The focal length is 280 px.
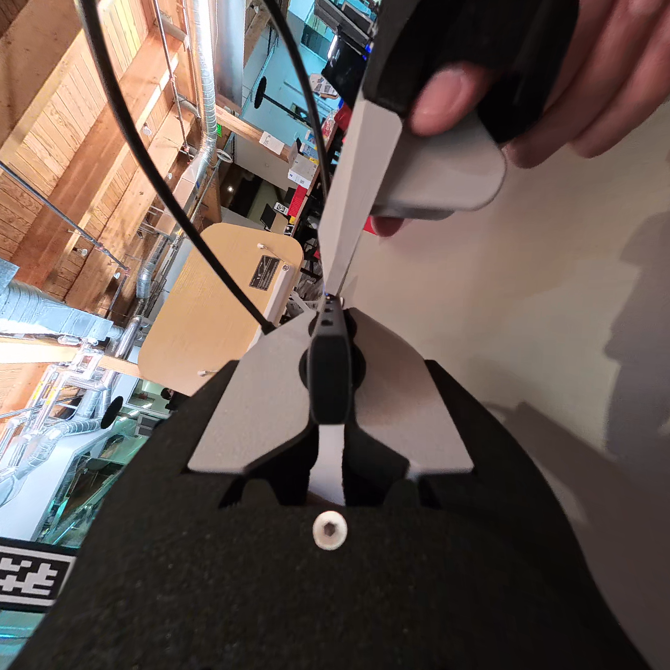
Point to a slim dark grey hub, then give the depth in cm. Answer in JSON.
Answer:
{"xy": [328, 380], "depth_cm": 6.4}

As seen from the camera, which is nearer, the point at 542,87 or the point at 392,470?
the point at 392,470

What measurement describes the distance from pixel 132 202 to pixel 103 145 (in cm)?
125.3

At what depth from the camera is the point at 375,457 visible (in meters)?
0.07

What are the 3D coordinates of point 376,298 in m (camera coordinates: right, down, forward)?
(0.062, -0.054, 0.419)

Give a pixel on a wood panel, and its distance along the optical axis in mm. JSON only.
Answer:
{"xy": [224, 300], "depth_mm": 531}

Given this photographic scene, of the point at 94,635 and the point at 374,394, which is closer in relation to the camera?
the point at 94,635

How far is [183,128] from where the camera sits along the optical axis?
4.71 metres

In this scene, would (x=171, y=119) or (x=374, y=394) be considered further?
(x=171, y=119)

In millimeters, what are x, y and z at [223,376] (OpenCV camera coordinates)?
(-35, 13, 88)

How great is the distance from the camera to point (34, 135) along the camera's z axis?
9.390 ft

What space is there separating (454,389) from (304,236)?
5.08m

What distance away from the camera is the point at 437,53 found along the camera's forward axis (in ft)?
0.26

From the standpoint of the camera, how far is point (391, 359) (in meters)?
0.10

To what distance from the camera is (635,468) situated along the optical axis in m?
0.11

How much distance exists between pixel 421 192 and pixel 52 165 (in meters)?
4.88

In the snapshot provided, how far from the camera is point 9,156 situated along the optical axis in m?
2.33

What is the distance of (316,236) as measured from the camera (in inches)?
191.14

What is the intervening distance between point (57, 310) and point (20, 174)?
57.57 inches
